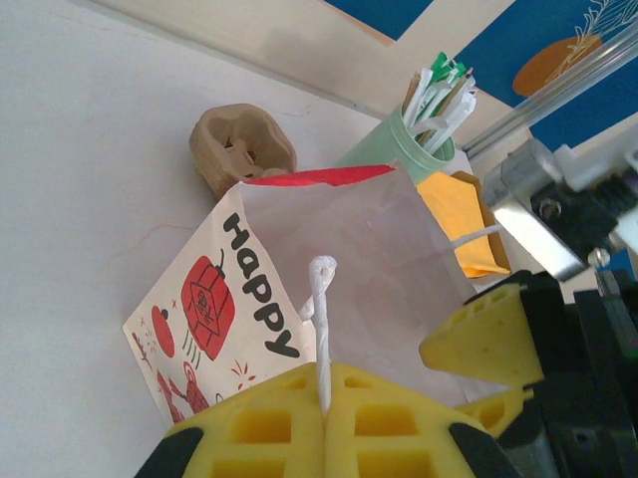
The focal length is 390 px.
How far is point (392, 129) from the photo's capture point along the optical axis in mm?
504

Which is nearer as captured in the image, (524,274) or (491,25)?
(524,274)

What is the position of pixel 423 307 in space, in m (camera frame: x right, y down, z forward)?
(0.069, 0.046, 0.259)

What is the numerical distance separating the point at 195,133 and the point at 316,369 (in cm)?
38.2

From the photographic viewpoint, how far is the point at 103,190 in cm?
39.6

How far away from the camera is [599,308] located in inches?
5.76

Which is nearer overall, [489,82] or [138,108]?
[138,108]

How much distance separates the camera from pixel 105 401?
0.321m

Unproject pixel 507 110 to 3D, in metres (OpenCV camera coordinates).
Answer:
(0.426, -0.290, 0.880)

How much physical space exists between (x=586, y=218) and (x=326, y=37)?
611 millimetres

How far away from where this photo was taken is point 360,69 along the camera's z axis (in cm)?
70.2

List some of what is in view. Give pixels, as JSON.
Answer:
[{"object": "paper bag", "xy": [223, 298]}]

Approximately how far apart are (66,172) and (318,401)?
409 mm

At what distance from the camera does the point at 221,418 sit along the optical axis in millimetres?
67

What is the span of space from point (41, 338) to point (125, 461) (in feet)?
0.396

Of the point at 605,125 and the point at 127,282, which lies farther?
the point at 605,125

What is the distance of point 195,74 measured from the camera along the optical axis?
21.26 inches

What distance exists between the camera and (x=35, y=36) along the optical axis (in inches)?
16.80
